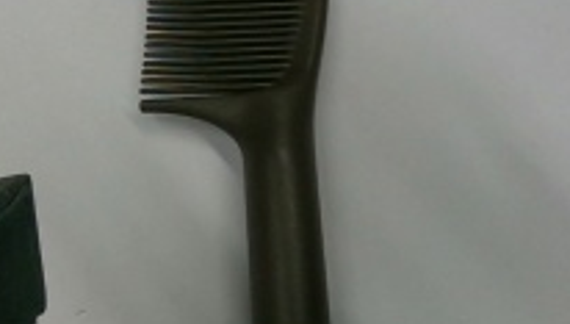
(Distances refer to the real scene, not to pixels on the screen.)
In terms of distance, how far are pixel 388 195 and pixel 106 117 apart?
0.260ft

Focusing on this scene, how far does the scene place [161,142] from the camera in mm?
161

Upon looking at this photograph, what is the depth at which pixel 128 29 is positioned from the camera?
0.167 metres

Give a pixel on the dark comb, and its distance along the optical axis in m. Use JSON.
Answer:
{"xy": [255, 106], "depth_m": 0.152}

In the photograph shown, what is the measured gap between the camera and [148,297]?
0.151 meters

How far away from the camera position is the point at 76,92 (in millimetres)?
161

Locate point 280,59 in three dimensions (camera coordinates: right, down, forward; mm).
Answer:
(-1, -27, 160)

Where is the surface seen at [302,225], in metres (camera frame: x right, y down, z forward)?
(0.004, 0.015, 0.147)

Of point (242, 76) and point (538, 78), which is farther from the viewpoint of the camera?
point (538, 78)

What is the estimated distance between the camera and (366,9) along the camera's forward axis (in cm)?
17.8

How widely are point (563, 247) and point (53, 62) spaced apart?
150 millimetres

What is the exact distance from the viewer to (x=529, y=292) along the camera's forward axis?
0.165 m

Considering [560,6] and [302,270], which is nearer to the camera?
[302,270]

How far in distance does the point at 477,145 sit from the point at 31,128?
0.402 feet

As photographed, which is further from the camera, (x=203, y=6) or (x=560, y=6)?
(x=560, y=6)

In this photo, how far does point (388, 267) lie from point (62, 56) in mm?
105

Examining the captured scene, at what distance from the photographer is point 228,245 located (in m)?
0.157

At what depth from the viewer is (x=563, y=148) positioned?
0.578ft
